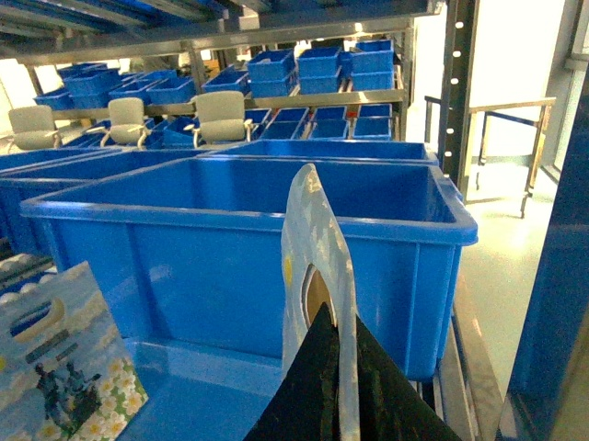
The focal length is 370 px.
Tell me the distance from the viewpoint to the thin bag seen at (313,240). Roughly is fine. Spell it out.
eleven centimetres

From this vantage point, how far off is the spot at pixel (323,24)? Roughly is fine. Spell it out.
one hundred three centimetres

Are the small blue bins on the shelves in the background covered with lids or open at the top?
The small blue bins are open at the top.

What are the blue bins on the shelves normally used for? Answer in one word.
Storage

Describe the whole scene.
A dark gripper reaches in from the bottom of the view, in front of a large blue open container, with a pale, patterned thin item upright at its tip. Another pale item with a floral pattern is at the lower left. Behind the container are shelves holding blue bins, and some beige objects stand to the left.

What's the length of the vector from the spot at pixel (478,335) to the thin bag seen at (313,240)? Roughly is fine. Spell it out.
forty-three centimetres

